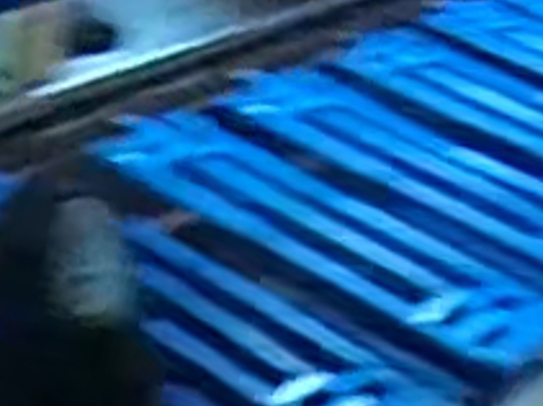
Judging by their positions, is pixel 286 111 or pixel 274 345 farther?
pixel 286 111

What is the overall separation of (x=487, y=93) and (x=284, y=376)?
18.27 inches

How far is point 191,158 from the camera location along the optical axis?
1093 mm

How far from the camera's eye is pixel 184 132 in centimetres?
111.8

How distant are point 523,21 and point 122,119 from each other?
436 millimetres

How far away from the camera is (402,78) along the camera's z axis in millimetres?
1232

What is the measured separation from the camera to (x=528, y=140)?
3.811 ft

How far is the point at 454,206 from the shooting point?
3.571ft

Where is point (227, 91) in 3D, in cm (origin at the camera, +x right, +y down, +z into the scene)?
(-3.6, -9.2, 118.2)

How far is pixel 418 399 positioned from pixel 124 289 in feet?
0.633

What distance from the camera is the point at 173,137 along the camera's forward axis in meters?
1.108

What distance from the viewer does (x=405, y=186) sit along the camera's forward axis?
1105 mm

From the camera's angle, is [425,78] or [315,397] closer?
[315,397]

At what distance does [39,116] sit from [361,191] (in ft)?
0.831

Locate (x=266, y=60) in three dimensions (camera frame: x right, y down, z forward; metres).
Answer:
(-0.005, -0.126, 1.271)

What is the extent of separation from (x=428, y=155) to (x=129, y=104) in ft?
0.791

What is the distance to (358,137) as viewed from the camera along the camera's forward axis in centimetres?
115.2

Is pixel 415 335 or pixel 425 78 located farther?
pixel 425 78

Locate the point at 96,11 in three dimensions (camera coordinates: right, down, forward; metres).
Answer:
(-0.140, -0.153, 1.148)

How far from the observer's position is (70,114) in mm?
1112

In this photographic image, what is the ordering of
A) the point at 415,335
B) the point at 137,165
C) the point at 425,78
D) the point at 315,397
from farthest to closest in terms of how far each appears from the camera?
the point at 425,78
the point at 137,165
the point at 415,335
the point at 315,397

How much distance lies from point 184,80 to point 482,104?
0.250 meters

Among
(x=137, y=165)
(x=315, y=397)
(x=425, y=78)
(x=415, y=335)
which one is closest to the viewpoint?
(x=315, y=397)
